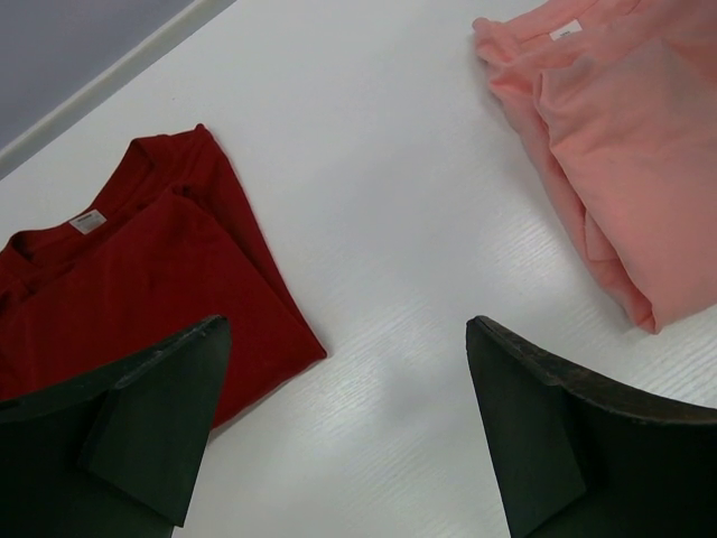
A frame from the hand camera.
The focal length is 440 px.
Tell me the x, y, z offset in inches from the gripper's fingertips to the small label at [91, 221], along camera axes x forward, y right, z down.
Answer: (9.7, -9.4, -2.6)
